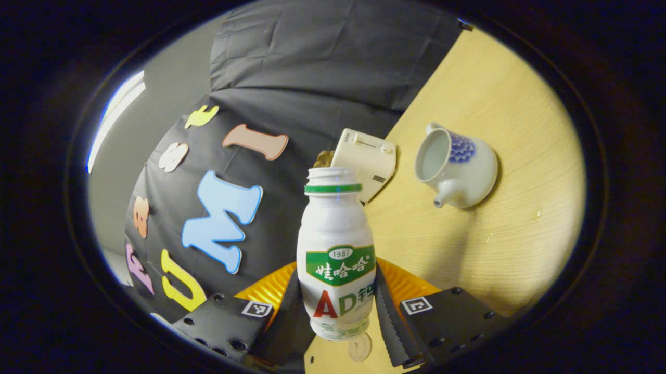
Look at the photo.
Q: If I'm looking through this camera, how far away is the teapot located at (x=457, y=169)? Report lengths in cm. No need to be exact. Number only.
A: 12
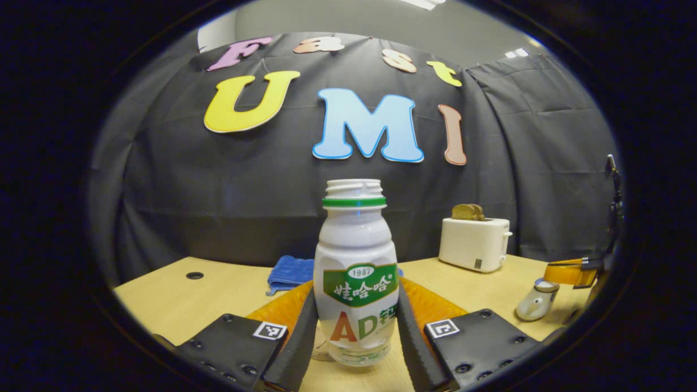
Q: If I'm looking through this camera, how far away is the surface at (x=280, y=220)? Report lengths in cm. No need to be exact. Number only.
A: 49
